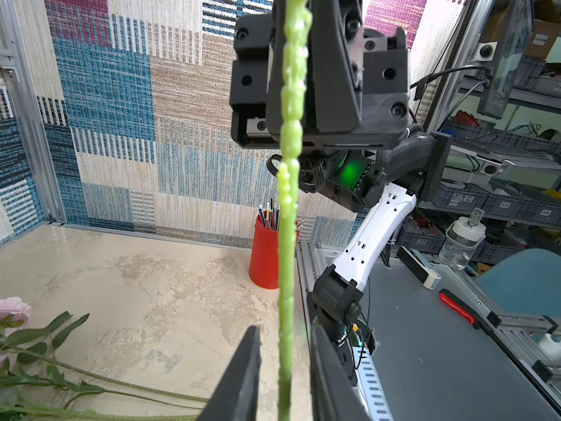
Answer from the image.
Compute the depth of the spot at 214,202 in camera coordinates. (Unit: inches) Depth: 28.0 in.
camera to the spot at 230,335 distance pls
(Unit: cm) It's 47.8 cm away.
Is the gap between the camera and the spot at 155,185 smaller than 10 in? No
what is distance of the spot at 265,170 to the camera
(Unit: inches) Estimated at 26.1 in.
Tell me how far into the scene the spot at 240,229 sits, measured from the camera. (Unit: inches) 29.5 in or so.
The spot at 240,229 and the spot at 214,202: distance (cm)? Just about 11.1 cm.
